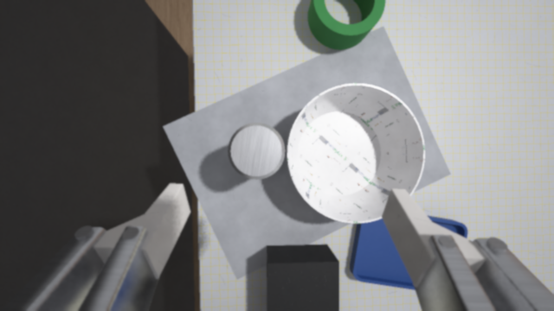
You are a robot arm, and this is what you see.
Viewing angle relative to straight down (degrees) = 3
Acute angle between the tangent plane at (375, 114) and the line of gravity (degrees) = 28
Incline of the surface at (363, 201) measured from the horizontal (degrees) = 64
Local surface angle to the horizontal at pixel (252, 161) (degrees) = 0
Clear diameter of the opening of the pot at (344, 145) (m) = 0.19
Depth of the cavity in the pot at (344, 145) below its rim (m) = 0.07
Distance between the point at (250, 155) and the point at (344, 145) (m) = 0.19
